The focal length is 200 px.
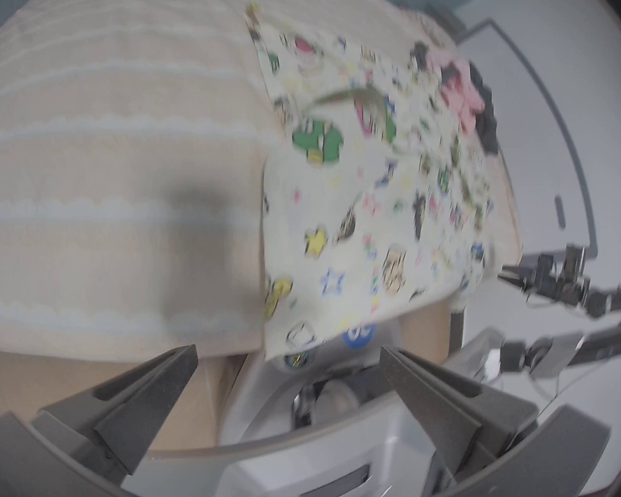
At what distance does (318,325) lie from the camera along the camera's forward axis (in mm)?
175

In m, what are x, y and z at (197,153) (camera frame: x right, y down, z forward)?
(-0.086, -0.075, 0.133)

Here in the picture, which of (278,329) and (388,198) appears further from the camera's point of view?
(388,198)

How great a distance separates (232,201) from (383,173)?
0.176 meters

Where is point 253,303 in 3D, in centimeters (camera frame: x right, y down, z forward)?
(-4.3, 4.2, 14.6)

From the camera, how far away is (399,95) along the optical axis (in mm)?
296

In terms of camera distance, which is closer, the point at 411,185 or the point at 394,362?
the point at 394,362

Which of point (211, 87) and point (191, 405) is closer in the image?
point (211, 87)

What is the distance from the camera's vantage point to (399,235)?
0.234 metres

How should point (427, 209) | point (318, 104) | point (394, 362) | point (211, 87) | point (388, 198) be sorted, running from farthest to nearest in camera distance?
point (427, 209)
point (388, 198)
point (318, 104)
point (211, 87)
point (394, 362)

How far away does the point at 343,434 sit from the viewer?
156 mm

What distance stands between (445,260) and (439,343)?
3.763ft

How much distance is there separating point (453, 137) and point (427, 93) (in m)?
0.122

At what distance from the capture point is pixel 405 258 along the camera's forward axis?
237 millimetres

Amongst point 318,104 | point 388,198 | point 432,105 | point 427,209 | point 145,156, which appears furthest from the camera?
point 432,105

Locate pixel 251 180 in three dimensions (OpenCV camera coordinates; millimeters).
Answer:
(-47, -55, 152)

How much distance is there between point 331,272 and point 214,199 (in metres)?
0.115

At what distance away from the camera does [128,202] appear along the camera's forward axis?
0.342 feet

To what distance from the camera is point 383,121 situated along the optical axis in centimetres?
23.8

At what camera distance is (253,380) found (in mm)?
311

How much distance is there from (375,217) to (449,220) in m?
0.201

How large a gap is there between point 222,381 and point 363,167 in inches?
24.72

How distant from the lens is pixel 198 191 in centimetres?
13.1
